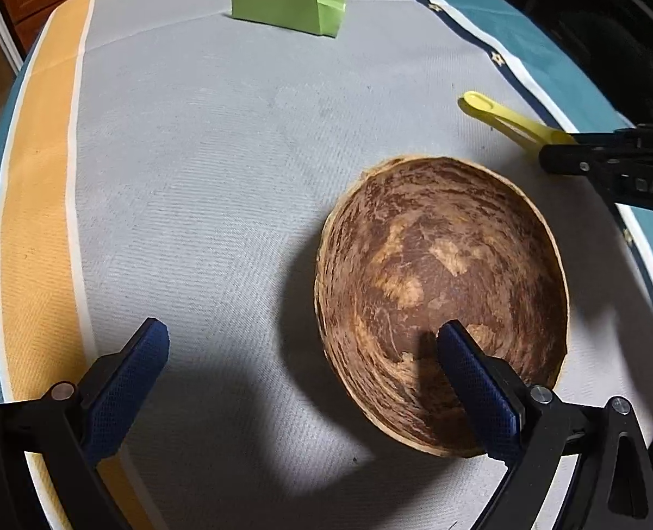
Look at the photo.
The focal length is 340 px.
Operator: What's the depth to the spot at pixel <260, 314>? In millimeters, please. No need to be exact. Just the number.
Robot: 121
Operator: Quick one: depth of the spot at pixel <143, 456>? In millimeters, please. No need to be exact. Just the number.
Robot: 94
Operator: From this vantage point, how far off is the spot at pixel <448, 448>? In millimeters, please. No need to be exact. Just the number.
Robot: 85
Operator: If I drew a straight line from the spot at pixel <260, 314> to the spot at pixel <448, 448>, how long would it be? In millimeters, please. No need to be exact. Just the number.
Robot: 80
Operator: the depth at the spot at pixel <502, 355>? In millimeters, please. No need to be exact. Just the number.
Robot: 117
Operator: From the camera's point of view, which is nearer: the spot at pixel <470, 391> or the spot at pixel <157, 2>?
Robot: spot at pixel <470, 391>
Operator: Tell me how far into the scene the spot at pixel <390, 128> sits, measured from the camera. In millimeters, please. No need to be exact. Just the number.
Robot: 165
